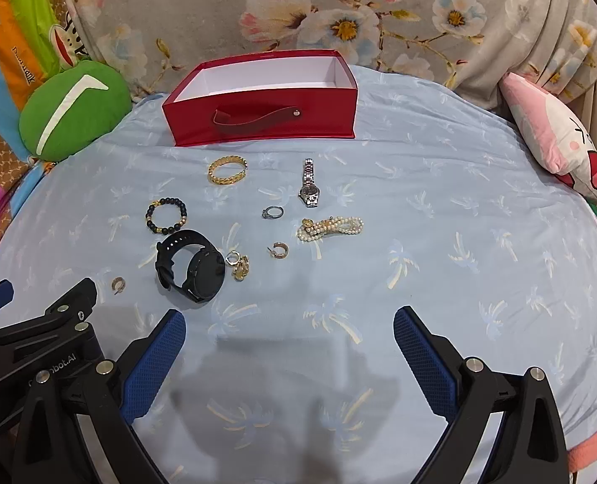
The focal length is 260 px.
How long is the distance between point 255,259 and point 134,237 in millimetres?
164

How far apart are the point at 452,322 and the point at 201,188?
341 mm

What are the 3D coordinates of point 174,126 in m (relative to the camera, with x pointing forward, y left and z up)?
(0.385, 0.216, 0.203)

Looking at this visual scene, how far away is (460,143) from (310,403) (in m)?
0.529

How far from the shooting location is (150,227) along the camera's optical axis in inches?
11.17

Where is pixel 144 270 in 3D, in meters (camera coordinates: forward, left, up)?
(0.249, 0.169, -0.032)

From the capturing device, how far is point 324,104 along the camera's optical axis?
363mm

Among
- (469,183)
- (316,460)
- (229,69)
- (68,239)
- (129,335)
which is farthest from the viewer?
(229,69)

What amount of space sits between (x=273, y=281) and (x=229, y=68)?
1.757ft

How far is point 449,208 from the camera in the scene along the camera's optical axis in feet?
1.003

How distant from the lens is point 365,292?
0.766 feet

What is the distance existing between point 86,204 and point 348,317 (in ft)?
1.432

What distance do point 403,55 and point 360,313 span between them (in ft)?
2.238

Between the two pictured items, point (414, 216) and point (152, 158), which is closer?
point (414, 216)

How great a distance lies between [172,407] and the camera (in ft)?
0.533

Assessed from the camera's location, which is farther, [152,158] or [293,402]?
[152,158]

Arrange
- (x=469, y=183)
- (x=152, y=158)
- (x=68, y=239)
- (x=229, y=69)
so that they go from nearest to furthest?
(x=68, y=239)
(x=469, y=183)
(x=152, y=158)
(x=229, y=69)

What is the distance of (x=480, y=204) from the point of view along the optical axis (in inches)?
12.32

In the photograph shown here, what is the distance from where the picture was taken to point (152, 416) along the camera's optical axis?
155 mm

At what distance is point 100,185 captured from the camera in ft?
1.178

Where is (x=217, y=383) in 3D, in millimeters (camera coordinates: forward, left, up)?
(179, 64, -115)

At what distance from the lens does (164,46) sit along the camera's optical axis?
0.472 m

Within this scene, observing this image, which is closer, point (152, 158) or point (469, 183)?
point (469, 183)
